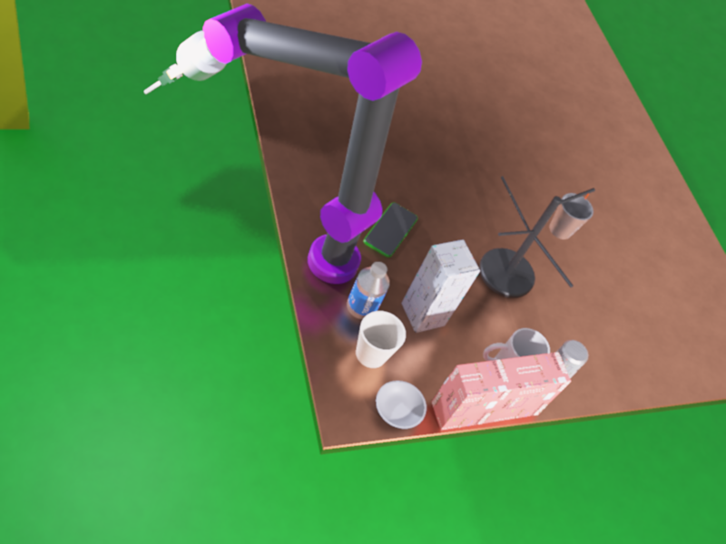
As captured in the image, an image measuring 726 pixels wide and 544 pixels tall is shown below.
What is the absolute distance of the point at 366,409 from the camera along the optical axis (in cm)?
150.1

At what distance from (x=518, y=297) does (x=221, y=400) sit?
102.6 cm

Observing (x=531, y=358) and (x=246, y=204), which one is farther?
(x=246, y=204)

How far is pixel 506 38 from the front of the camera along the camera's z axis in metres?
2.269

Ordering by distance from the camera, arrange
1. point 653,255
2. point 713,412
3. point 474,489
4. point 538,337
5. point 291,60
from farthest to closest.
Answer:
point 713,412, point 474,489, point 653,255, point 538,337, point 291,60

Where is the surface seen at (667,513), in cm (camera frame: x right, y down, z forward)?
(95.1, 75.6, 251.5)

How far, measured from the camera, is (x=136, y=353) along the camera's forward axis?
2.383 metres

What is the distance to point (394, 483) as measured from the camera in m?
2.349

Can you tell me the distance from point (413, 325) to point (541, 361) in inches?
10.88

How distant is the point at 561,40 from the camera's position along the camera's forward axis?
2330mm

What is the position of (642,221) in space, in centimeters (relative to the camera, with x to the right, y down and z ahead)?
(68.8, -12.4, 197.8)

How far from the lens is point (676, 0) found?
4.294 m

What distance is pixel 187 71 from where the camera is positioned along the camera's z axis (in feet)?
5.219

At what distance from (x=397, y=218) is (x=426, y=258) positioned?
0.273 meters

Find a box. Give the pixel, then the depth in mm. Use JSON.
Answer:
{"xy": [499, 390], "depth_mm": 1419}

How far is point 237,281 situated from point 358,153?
4.296 feet

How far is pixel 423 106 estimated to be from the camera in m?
2.020

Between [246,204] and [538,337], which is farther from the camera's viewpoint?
[246,204]

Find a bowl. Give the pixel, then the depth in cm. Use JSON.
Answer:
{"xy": [401, 404], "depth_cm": 152.0}
